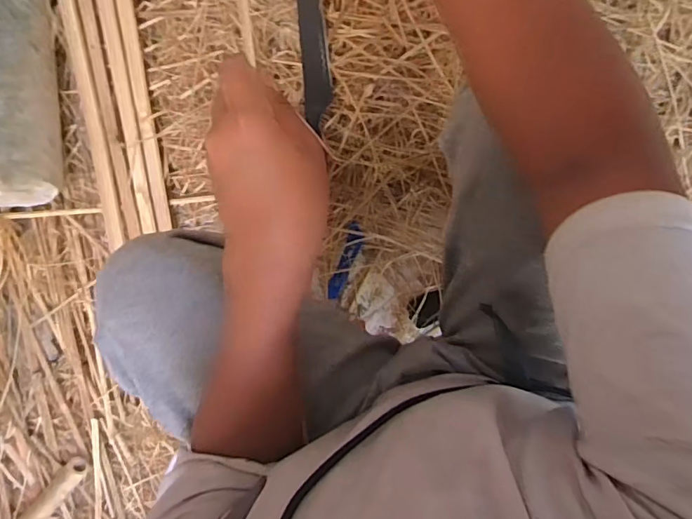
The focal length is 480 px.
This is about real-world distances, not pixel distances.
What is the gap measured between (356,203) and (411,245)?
0.113 m

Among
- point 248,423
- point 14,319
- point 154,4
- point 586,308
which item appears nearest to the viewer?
point 586,308

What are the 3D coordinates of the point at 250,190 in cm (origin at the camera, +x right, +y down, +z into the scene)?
(-5.8, -4.2, 29.4)

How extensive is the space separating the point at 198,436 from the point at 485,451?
0.768 feet

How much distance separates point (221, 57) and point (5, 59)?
0.327 m

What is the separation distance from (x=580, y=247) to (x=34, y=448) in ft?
3.396

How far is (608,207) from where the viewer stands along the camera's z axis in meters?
0.247

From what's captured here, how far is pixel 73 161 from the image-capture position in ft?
2.817

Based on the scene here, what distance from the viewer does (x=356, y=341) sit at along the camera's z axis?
0.519 metres

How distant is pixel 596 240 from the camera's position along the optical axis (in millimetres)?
242

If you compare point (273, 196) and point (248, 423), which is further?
point (248, 423)

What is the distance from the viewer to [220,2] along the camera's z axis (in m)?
0.741

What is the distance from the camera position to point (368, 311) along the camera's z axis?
83.2 cm

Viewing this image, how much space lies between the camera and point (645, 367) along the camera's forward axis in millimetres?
205

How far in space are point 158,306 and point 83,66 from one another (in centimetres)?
62.8

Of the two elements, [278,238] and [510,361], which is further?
[510,361]

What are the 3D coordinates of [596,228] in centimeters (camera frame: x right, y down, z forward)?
(12.7, -1.5, 24.5)

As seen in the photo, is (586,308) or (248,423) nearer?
(586,308)

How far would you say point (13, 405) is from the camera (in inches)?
35.45

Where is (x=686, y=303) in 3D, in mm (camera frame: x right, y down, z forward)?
(150, 19, 212)

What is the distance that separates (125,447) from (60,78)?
0.662m

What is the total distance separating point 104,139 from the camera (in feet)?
2.689

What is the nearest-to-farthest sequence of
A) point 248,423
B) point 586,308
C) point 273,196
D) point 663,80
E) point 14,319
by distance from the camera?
point 586,308 < point 273,196 < point 248,423 < point 663,80 < point 14,319
